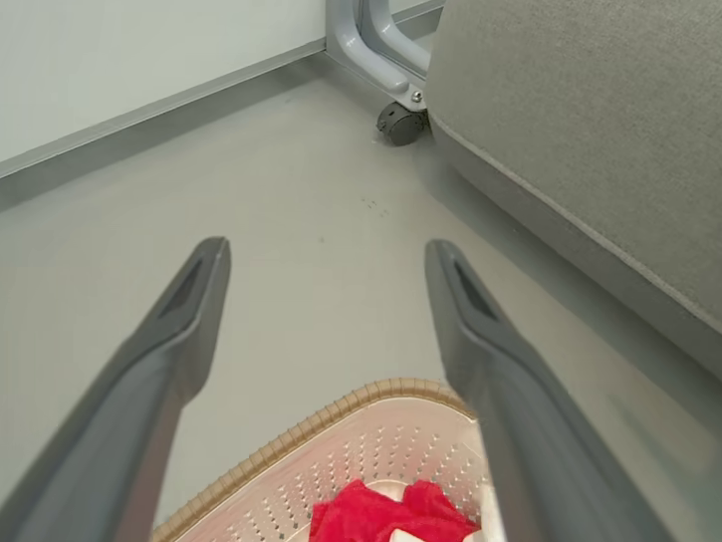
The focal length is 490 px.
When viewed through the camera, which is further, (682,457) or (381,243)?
(381,243)

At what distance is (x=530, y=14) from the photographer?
0.39m

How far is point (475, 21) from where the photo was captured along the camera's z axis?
1.421 feet

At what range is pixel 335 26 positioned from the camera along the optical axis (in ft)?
2.16

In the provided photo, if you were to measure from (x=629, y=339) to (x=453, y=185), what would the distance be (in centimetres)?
25.5

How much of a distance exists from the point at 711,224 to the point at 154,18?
54.9 cm

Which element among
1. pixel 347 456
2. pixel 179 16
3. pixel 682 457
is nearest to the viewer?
pixel 347 456

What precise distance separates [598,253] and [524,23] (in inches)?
8.26

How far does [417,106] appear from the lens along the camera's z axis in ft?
2.07

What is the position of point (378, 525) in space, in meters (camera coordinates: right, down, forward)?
(0.012, 0.171, 0.345)

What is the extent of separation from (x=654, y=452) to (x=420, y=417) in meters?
0.25

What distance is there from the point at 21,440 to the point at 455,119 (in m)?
0.51

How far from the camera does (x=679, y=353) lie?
1.665 feet

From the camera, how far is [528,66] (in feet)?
1.34

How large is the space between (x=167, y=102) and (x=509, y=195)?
1.380 feet

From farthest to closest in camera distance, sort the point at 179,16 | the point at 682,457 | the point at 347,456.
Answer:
the point at 179,16, the point at 682,457, the point at 347,456

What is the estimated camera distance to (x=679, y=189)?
364 mm

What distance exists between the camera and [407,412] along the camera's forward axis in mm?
323

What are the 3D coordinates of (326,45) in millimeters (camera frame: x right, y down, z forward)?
(-49, -328, 687)

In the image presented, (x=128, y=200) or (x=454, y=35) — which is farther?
(x=128, y=200)

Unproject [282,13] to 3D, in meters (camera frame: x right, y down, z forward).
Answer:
(-0.101, -0.337, 0.609)

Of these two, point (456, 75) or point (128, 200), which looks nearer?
point (456, 75)

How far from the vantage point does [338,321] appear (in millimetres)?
500
